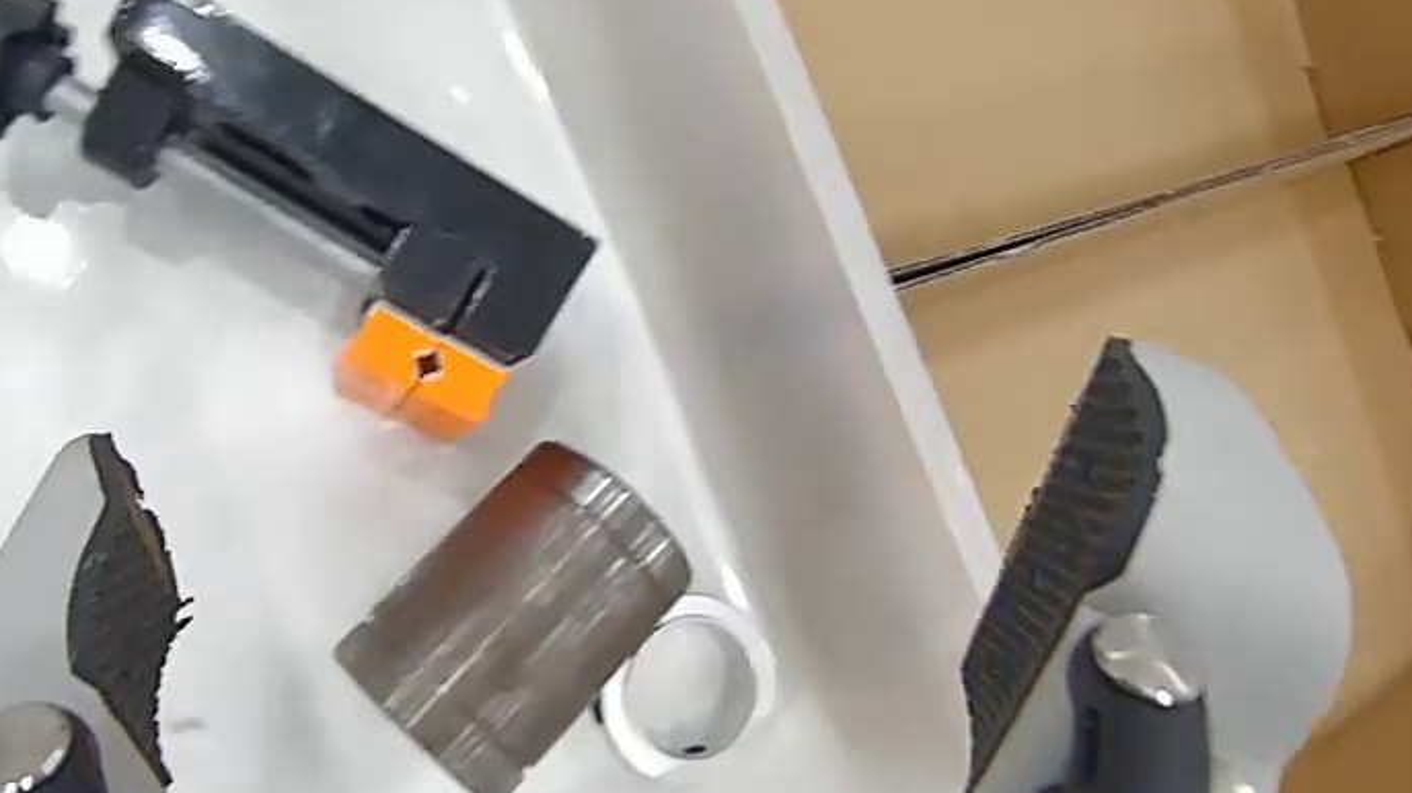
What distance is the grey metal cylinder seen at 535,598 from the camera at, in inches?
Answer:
8.4 inches
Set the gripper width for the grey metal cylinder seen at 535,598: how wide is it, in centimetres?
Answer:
4.8 centimetres
